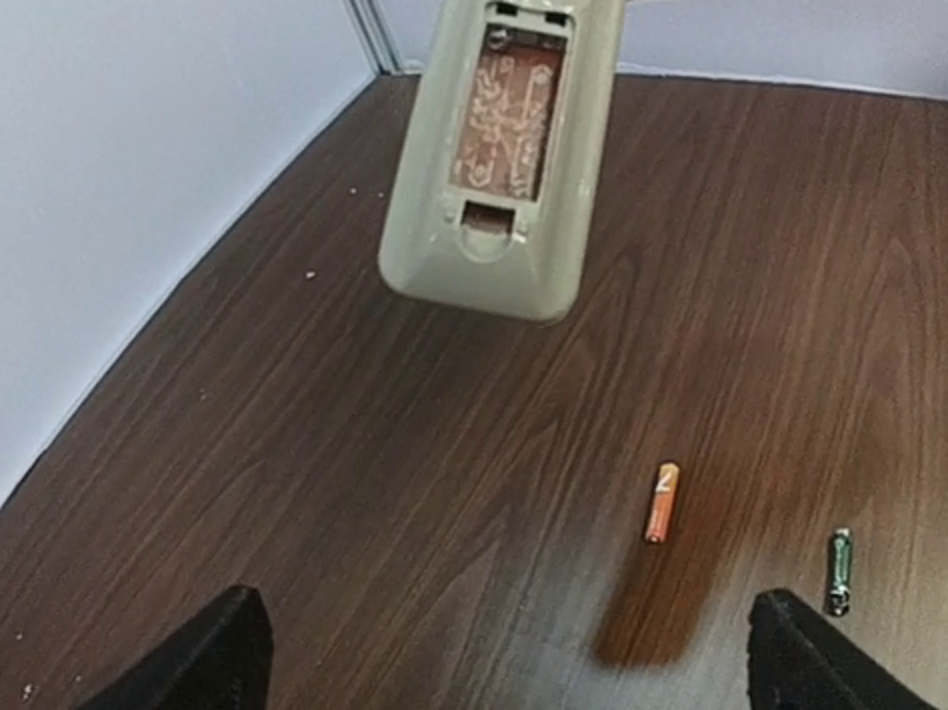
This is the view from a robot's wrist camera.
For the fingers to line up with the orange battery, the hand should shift 8.6 cm to the right.
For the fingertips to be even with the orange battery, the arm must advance 20.7 cm.
